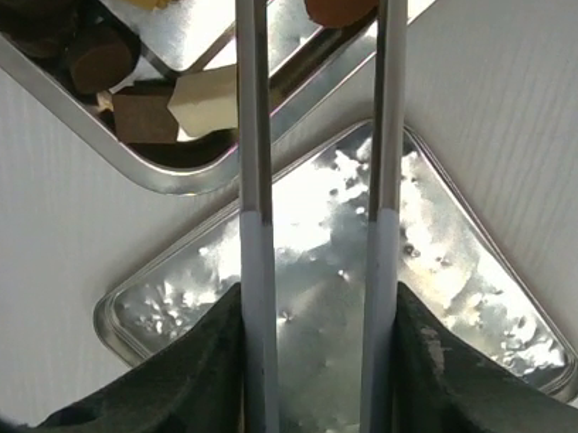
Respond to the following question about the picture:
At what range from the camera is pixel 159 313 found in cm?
30.7

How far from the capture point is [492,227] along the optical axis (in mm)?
271

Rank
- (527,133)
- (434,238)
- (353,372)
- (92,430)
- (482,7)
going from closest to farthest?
(92,430) → (482,7) → (527,133) → (434,238) → (353,372)

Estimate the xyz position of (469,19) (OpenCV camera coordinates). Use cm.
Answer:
(7.0, -7.6, 23.1)

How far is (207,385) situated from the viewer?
87mm

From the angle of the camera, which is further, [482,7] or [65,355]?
[65,355]

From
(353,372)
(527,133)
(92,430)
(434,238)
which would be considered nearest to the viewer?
(92,430)

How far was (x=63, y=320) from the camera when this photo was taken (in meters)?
0.318

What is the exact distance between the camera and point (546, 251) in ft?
0.897

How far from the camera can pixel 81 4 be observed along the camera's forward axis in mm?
235

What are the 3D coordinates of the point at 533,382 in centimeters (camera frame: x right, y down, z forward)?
(12.5, 8.5, 30.5)

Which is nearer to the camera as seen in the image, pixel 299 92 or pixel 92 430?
pixel 92 430

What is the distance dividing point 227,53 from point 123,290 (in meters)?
0.129

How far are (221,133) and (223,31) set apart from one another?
0.041 metres

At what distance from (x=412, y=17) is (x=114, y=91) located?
122 millimetres

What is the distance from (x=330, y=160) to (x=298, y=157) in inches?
0.55

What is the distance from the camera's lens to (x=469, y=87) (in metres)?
0.243

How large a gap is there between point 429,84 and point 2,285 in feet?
0.745

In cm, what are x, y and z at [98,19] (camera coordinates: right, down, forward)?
(-7.3, -7.6, 24.0)

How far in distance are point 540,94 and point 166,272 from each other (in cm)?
18.5

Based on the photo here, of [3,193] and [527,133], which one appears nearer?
[527,133]

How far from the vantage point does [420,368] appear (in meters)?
0.092

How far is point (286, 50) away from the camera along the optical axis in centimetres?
24.3
